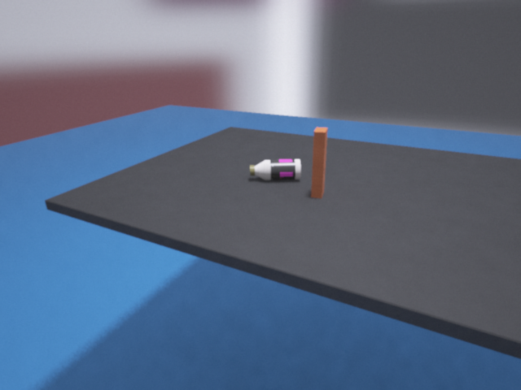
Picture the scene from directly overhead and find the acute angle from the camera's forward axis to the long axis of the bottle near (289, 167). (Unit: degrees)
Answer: 89
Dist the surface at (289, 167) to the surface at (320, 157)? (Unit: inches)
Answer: 5.8
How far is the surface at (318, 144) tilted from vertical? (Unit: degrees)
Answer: 0
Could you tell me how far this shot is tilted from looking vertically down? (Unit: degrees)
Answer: 66
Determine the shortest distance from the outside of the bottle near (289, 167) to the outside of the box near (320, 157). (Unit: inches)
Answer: 2.8
